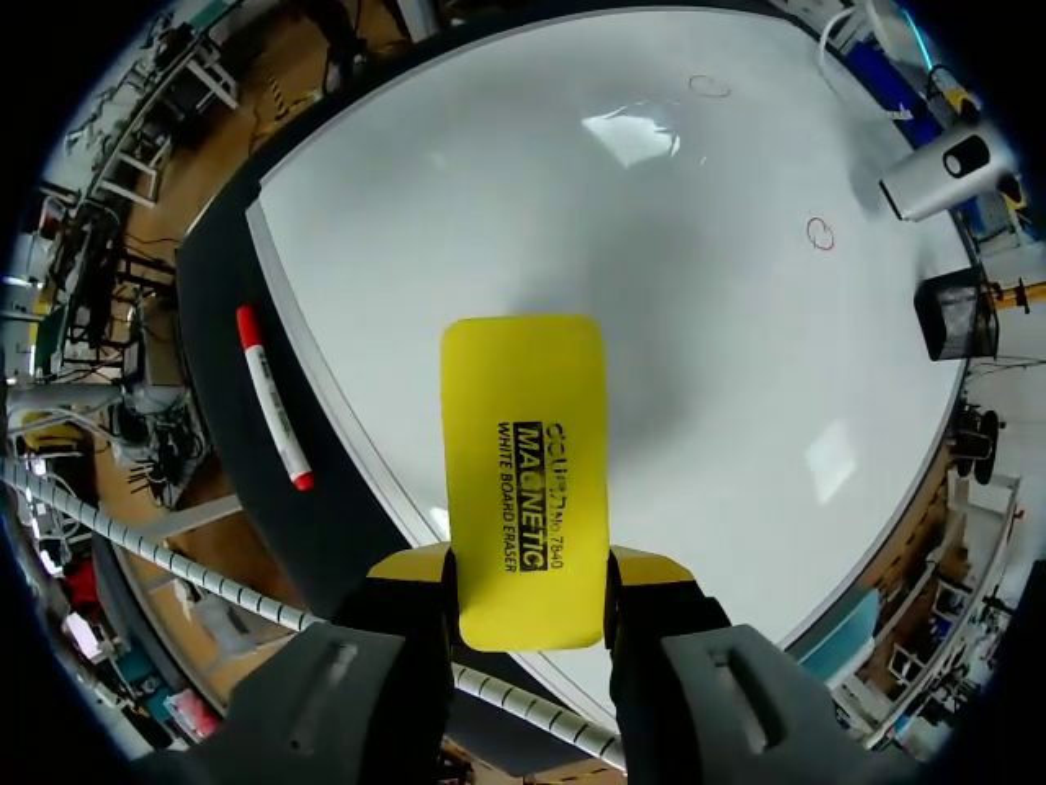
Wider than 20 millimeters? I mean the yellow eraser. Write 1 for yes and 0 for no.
1
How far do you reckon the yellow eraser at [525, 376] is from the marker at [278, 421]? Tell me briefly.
Around 188 millimeters, point to point.
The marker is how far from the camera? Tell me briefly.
Estimated at 181 millimeters.
